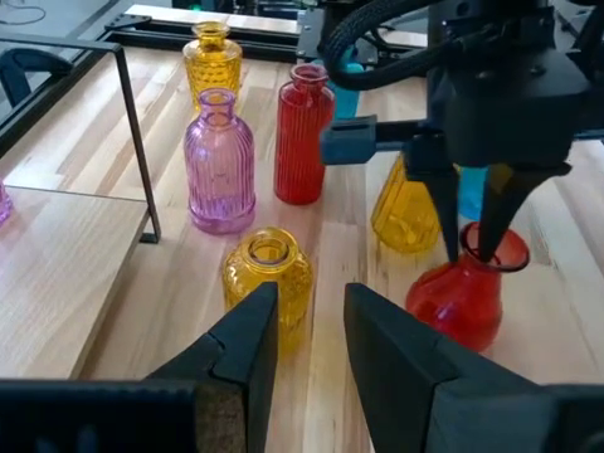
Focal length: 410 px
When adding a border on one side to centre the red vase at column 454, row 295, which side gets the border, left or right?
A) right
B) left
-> A
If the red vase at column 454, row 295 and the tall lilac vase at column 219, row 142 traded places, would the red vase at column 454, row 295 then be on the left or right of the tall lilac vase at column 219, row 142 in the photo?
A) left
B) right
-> A
